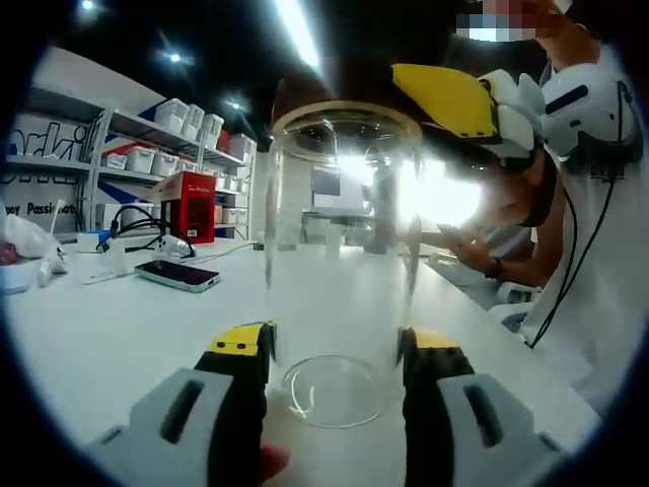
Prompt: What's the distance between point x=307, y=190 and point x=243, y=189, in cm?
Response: 384.5 centimetres

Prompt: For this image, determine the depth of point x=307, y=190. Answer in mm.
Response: 85 millimetres

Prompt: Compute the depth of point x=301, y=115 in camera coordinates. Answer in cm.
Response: 7.9 centimetres

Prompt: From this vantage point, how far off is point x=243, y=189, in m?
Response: 3.507 metres

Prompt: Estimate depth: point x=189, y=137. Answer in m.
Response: 2.091 metres

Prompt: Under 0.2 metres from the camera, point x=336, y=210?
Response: Yes

